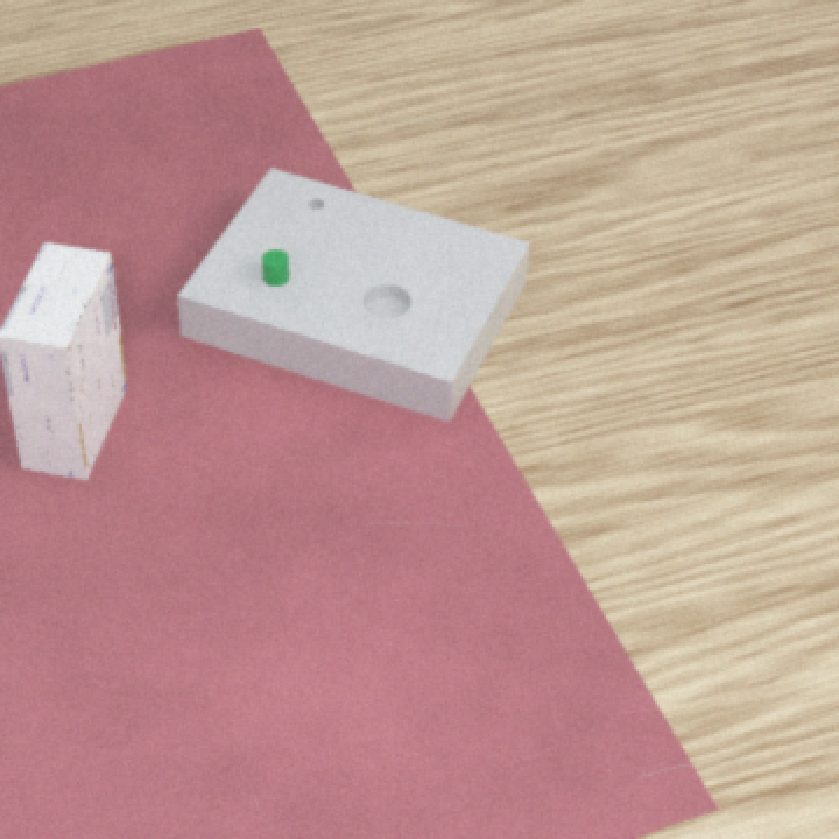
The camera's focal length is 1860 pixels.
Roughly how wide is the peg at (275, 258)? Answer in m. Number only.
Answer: 0.009
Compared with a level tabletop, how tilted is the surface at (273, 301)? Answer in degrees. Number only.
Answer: 0
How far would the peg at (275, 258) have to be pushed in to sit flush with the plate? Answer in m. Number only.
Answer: 0.009
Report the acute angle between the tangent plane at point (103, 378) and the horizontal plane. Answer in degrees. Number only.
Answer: 90
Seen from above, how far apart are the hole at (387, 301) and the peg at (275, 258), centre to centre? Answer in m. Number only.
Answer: 0.039
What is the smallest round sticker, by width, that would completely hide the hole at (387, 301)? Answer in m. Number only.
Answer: 0.016
